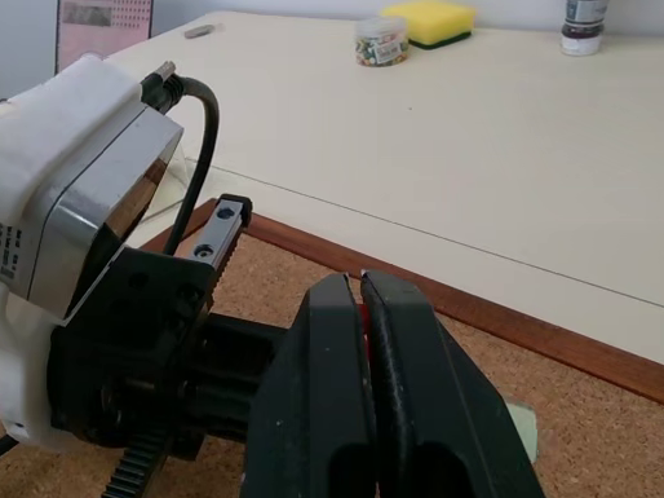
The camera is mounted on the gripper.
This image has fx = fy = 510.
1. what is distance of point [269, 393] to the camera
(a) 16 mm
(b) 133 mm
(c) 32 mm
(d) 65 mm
d
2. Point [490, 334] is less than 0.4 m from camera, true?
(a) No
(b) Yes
b
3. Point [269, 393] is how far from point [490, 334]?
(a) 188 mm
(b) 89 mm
a
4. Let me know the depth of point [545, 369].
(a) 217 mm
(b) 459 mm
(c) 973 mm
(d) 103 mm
a
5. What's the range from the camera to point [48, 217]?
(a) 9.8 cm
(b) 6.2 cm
a
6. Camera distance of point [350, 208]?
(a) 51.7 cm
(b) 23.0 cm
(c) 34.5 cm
c
